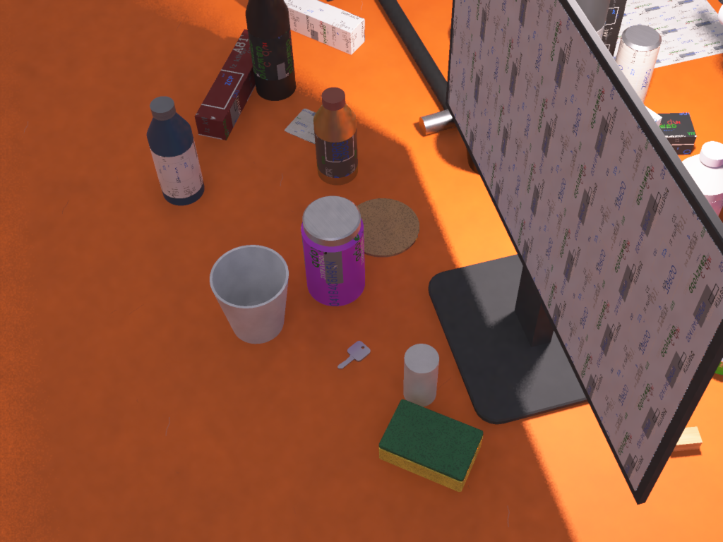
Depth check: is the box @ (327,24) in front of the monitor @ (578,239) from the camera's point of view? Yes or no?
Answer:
No.
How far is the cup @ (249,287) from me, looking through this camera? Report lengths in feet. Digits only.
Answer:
3.8
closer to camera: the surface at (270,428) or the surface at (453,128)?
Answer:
surface at (270,428)
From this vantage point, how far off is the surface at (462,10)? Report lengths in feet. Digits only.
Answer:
3.5
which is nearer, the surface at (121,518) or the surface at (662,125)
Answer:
surface at (121,518)
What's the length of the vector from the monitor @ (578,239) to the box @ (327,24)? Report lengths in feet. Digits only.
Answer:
2.3
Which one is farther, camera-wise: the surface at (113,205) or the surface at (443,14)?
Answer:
surface at (443,14)
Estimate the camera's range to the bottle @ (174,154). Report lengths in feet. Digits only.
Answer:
4.0
